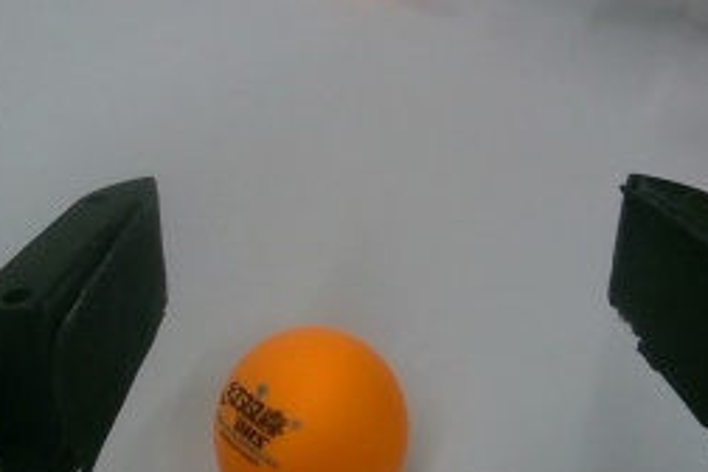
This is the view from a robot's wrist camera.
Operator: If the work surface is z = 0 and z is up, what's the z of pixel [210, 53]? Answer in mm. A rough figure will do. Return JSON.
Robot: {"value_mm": 0}
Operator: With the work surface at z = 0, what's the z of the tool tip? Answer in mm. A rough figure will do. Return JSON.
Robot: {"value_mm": 66}
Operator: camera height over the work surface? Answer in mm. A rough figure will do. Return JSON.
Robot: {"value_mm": 145}
